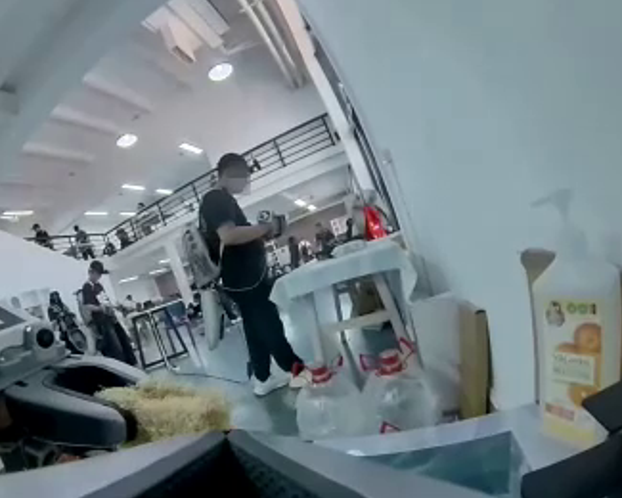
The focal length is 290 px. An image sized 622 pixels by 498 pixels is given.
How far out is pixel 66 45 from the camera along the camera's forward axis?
117.7 cm

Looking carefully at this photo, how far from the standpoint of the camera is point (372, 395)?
944mm

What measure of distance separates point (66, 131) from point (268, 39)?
4.415 meters

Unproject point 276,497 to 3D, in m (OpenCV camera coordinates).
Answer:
(-0.006, 0.074, 0.068)

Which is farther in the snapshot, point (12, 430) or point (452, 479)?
point (452, 479)

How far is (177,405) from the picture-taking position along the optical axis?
139 millimetres

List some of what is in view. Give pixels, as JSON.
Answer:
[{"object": "soap bottle", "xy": [577, 339]}, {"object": "person", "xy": [242, 272]}]

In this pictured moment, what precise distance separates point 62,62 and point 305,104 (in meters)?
5.344

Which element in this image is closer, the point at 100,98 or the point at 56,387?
the point at 56,387

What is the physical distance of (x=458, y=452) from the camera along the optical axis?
1.282 ft

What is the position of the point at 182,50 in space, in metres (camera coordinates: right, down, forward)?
(-1.980, -3.520, 4.241)

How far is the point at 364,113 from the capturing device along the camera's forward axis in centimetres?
199.6

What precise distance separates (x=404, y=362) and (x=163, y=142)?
6.732 metres

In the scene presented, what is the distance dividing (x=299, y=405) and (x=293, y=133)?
616.2 cm

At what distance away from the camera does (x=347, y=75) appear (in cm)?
198.0

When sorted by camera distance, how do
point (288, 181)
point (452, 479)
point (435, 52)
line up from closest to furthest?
point (452, 479) → point (435, 52) → point (288, 181)

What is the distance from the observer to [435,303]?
1142 millimetres

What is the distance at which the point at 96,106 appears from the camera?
4436mm
